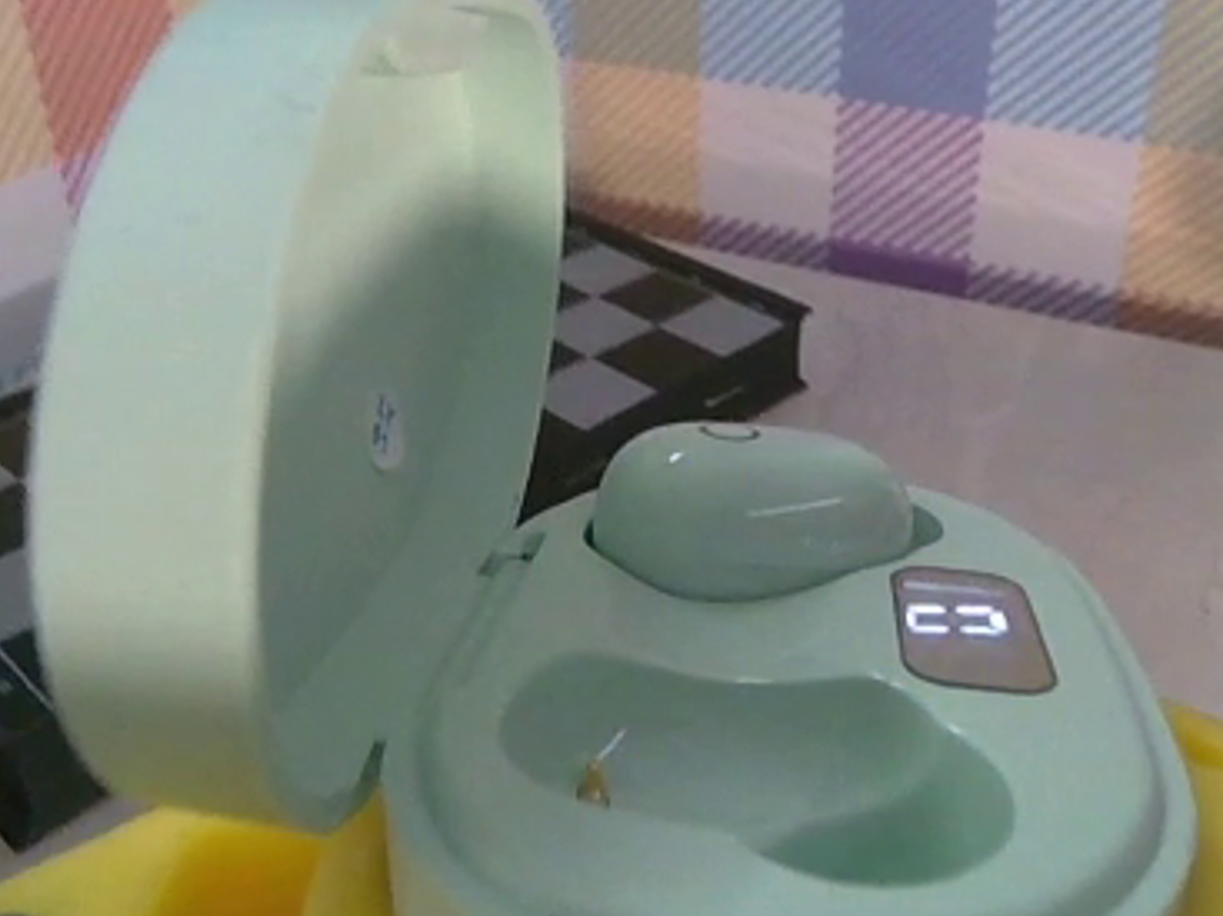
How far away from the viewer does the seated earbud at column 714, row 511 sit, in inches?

3.2 in.

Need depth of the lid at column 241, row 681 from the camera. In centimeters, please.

Depth: 4.8 cm.

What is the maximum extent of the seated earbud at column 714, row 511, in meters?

Maybe 0.021 m.

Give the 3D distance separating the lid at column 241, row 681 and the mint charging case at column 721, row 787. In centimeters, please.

Approximately 2.7 cm.

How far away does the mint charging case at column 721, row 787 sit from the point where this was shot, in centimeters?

The camera is 6.6 cm from the mint charging case at column 721, row 787.

